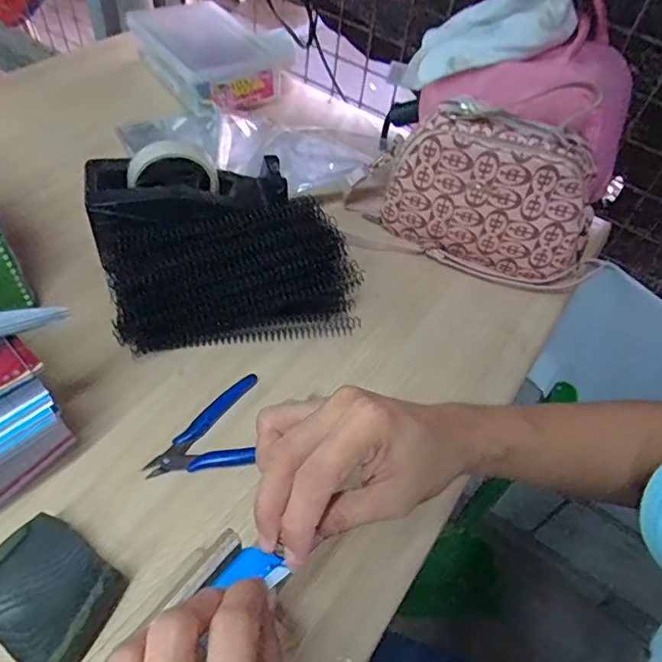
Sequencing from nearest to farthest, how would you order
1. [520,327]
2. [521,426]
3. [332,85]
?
[521,426] < [520,327] < [332,85]

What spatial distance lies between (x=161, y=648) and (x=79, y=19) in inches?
50.63

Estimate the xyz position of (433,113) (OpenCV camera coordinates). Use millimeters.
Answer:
(113, -239, 593)

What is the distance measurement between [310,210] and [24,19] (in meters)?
1.201

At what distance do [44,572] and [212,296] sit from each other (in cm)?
27.0

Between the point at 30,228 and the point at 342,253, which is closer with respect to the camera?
the point at 342,253

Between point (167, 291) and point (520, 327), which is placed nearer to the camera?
point (167, 291)

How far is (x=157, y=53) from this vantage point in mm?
806

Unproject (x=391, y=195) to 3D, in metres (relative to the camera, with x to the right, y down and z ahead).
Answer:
(0.070, -0.158, 0.629)

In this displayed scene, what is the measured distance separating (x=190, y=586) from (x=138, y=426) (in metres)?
0.205

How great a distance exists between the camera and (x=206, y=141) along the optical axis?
80.3cm

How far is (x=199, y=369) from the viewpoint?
0.512m

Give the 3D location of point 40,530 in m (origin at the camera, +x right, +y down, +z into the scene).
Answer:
(-0.203, 0.139, 0.376)

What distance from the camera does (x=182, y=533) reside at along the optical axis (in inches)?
16.36

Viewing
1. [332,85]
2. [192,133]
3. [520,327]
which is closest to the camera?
[520,327]

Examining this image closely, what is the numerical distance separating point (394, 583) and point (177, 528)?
17.2cm

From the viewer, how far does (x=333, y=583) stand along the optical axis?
1.322 feet

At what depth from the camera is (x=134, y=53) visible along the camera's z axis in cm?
88.1

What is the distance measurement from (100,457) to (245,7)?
81.5 cm

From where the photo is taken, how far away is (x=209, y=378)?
50.9cm

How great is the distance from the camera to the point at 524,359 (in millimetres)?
573

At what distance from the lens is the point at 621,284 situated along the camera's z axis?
32.01 inches

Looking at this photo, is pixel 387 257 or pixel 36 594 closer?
pixel 36 594
